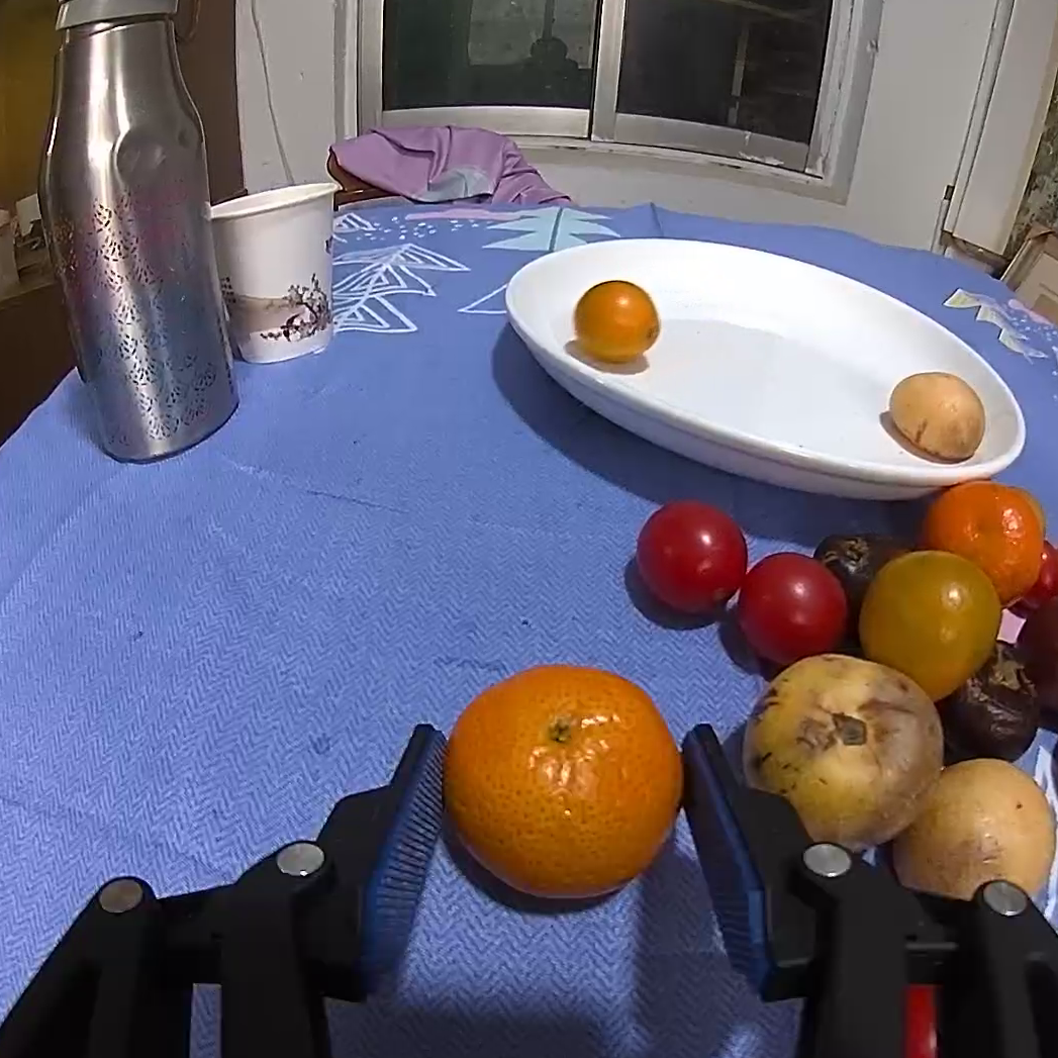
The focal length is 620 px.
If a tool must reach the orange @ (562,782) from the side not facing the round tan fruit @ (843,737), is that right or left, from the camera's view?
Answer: Left.
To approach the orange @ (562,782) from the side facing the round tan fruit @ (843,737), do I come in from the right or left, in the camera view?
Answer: Right.
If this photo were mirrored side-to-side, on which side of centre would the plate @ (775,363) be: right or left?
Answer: Left.
